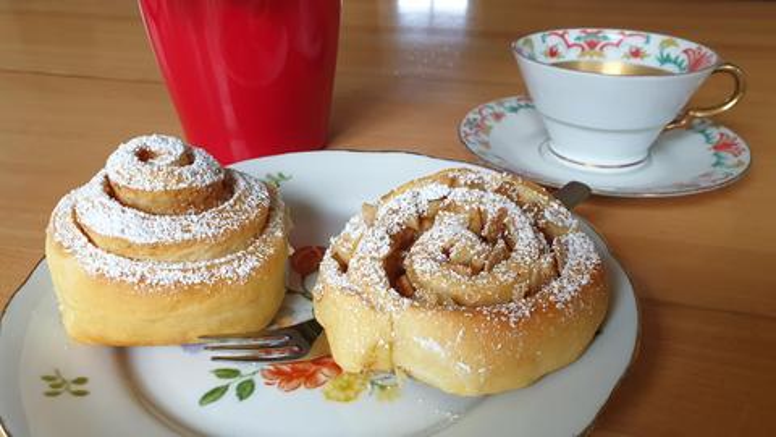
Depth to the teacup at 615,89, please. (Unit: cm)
46.3 cm
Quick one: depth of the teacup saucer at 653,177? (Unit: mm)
488 mm
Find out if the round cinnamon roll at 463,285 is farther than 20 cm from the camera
yep
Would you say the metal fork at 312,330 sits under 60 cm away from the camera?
yep
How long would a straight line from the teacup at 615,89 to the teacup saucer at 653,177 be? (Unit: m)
0.050 m
